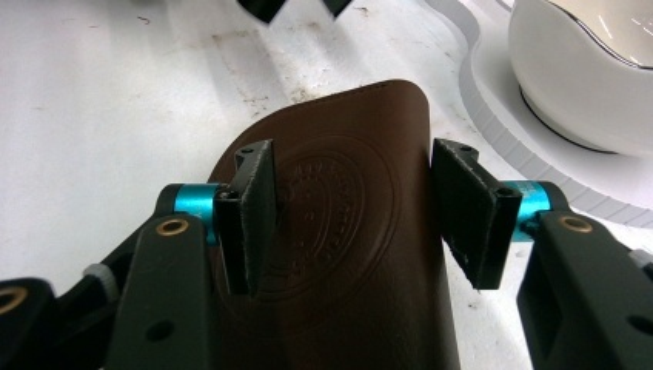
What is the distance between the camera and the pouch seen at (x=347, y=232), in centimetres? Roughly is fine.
About 9 cm.
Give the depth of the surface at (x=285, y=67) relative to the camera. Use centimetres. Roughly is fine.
About 21 cm.
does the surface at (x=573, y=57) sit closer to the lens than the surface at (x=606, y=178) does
Yes.
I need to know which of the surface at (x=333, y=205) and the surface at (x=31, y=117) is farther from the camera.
The surface at (x=31, y=117).
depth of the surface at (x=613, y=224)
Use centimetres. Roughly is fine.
About 17 cm.
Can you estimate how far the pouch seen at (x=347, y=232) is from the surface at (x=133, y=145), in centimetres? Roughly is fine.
About 12 cm.
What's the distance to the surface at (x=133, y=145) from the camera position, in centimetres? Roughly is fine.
About 16 cm.
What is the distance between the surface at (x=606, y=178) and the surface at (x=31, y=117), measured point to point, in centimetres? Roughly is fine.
About 29 cm.
